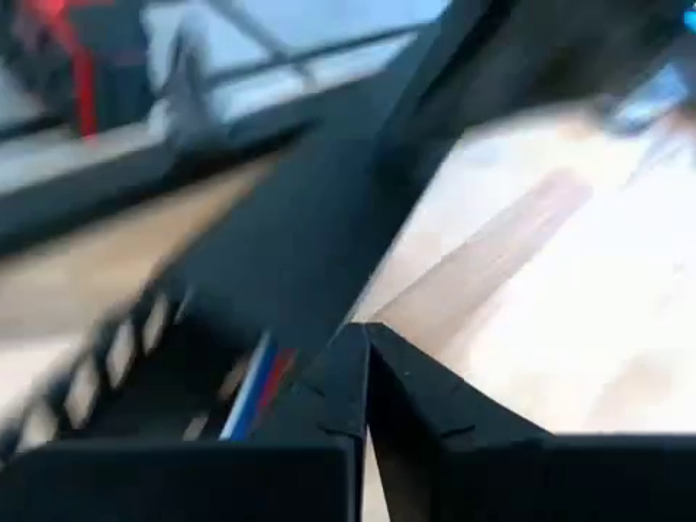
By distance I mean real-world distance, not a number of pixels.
Q1. How much is the distance from the spot at pixel <302, 67> to the spot at pixel <428, 195>? No need to be exact.
A1. Best guess: 12cm.

Q2. How much is the distance from the spot at pixel <577, 235> to the spot at pixel <205, 144>? No need to be exact.
A2. Best guess: 21cm.

Q3. How much is the distance from the spot at pixel <282, 51> to the spot at pixel <226, 35>? No need to be exact.
A3. Best guess: 4cm.

Q4. Need the closer of the spot at pixel <280, 118> and the spot at pixel <205, 144> to the camera.
A4. The spot at pixel <205, 144>.

Q5. Compute the depth of the spot at pixel <282, 51> in camera coordinates. No need to be exact.
A5. It's 30cm away.

Q6. Looking at this photo, would you say the spot at pixel <302, 67> is nearer to the camera than the spot at pixel <428, 195>? (Y/N)
A6. N

